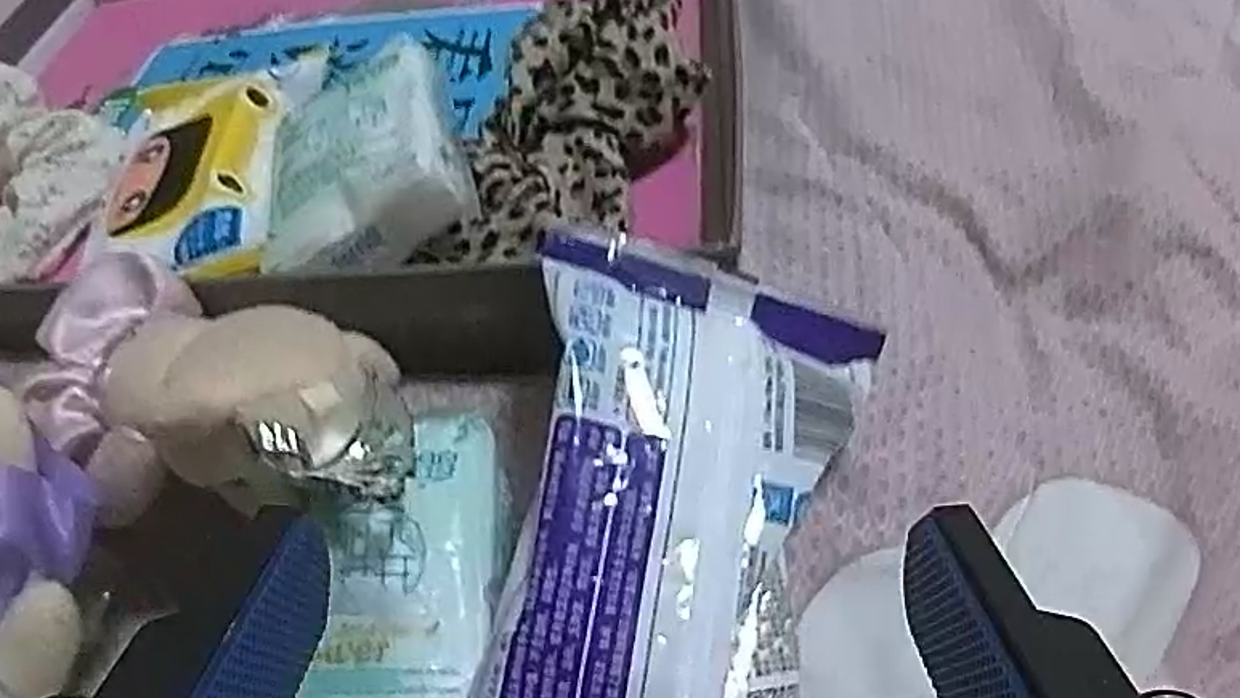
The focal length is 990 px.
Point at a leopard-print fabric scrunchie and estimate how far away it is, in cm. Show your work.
Location: (602, 97)
Edge pixels: (499, 102), (648, 170)
Size in pixels = sqrt((648 - 499)**2 + (170 - 102)**2) = 164 px
Actual size ~ 4.7 cm
Depth = focal length * actual size / size in pixels = 990 * 4.7 / 164 = 28.4 cm
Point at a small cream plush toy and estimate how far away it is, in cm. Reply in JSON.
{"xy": [262, 401], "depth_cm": 17.2}
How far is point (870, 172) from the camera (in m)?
0.276
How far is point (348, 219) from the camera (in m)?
0.230
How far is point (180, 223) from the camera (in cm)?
25.5
